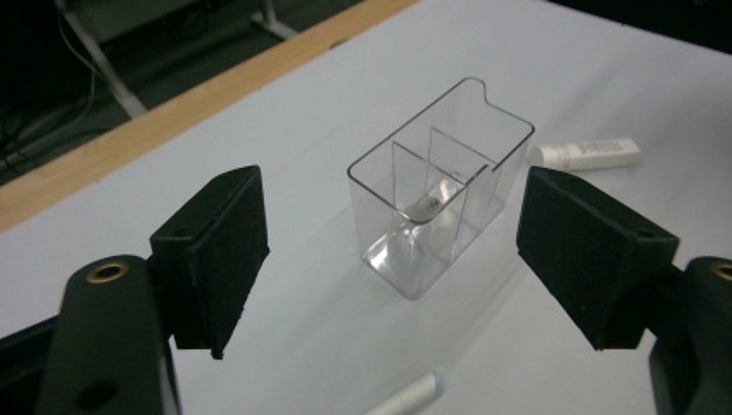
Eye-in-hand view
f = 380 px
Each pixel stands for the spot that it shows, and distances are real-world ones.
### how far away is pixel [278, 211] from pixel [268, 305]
About 89 mm apart.

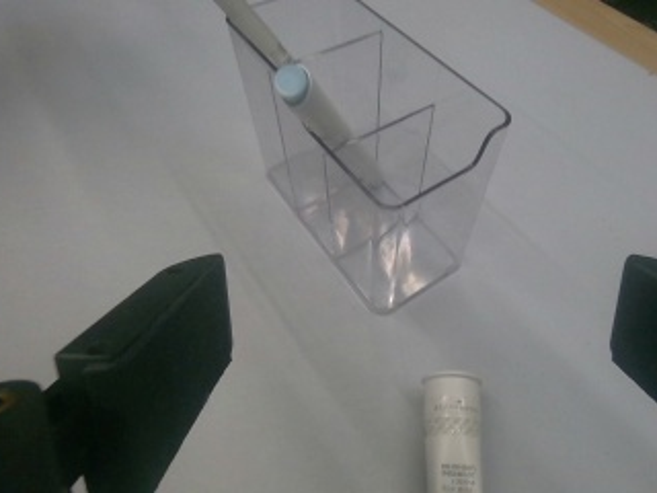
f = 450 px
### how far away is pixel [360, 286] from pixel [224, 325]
About 144 mm apart.

